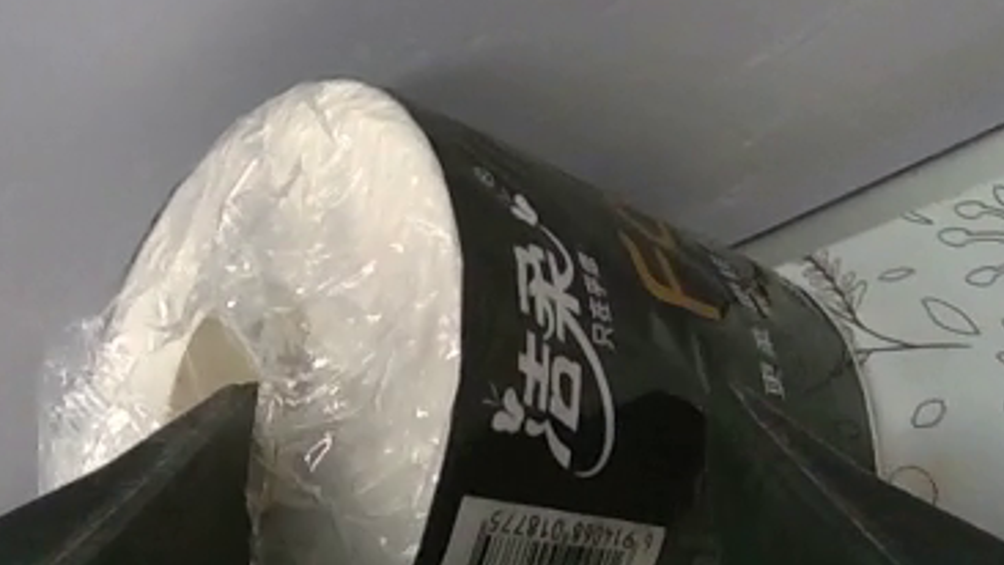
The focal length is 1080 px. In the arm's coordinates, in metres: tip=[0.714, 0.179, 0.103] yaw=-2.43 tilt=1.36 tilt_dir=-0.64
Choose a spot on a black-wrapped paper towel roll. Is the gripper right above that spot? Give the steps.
Black-wrapped paper towel roll: pixel (484, 346)
Spot straight below the gripper: (484, 414)
Offset right in the picture ≈ 0.020 m
Offset up in the picture ≈ 0.000 m
Picture right, in the arm's axes = (cos(yaw), sin(yaw)) = (cos(-2.43), sin(-2.43)) = (-0.757, -0.653)
Picture up, in the arm's axes = (-sin(yaw), cos(yaw)) = (0.653, -0.757)
Move = offset right * picture right + offset up * picture up = 0.020 * (-0.757, -0.653) + 0.000 * (0.653, -0.757) = (-0.015, -0.013) m
New position = tip + move = (0.714, 0.179) + (-0.015, -0.013) = (0.699, 0.166) m
Distance to move = sqrt((-0.015)^2 + (-0.013)^2) = 0.01985 m
Lined up (within 0.02 m)? 0.01985 < 0.02, so yes
